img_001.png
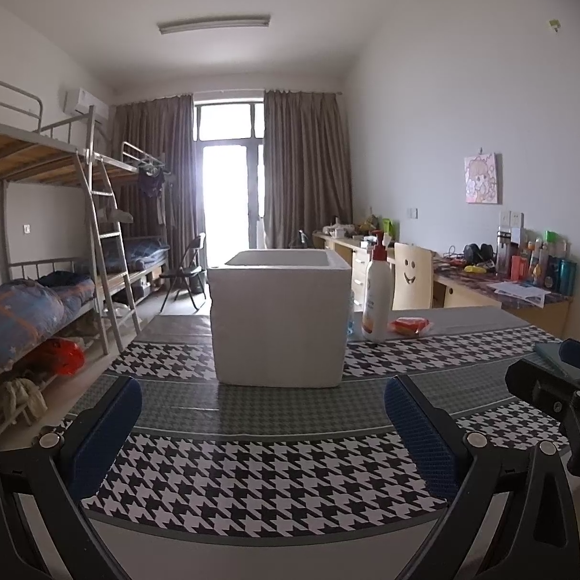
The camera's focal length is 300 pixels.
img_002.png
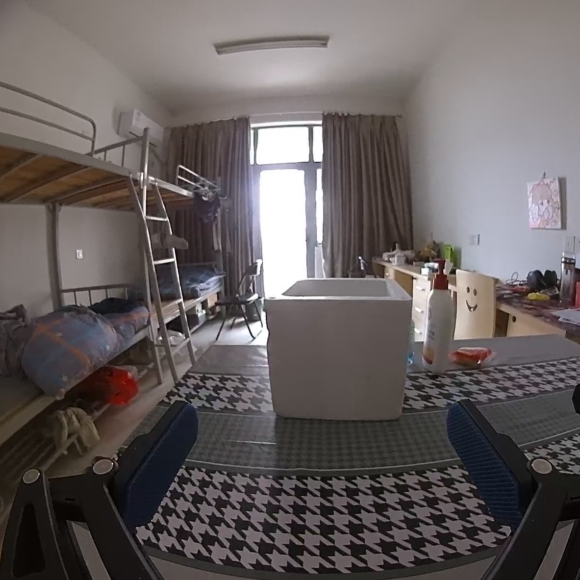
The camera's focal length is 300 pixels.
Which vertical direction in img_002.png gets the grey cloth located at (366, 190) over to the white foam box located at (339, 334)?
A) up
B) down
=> B)
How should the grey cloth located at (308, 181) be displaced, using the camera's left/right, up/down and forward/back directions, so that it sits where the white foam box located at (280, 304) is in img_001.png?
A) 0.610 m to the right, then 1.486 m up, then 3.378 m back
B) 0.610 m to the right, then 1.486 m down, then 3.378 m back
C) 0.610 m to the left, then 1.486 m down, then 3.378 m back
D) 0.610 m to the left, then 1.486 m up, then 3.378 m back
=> C)
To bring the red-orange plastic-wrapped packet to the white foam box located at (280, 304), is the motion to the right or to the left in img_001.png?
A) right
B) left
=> B)
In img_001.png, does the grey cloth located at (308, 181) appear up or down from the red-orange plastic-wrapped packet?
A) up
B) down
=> A)
